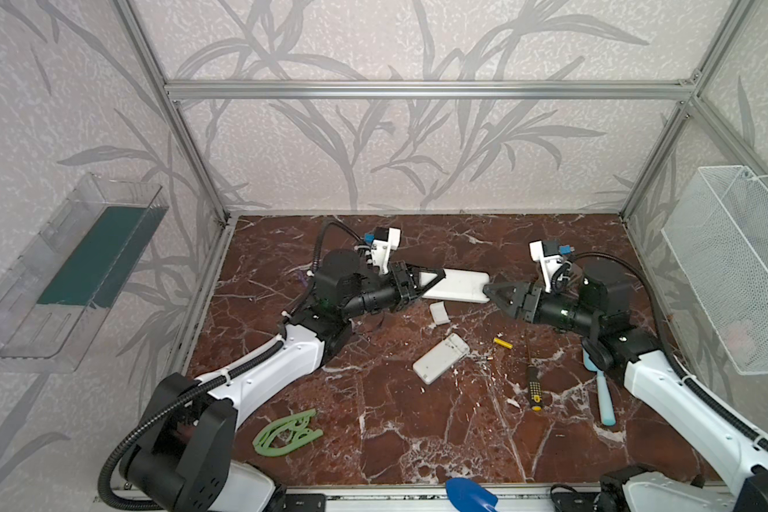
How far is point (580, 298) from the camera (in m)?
0.660
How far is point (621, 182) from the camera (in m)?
1.217
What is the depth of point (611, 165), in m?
1.175
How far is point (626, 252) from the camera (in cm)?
117.2
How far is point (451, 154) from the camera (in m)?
1.143
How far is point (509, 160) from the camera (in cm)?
116.1
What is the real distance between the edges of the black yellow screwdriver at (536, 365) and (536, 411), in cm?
10.5
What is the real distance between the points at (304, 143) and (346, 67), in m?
0.242
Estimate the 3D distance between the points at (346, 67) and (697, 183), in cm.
75.7
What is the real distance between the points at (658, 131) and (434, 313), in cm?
73.3
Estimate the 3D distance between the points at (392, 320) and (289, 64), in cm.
63.1
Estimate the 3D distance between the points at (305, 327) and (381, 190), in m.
0.681
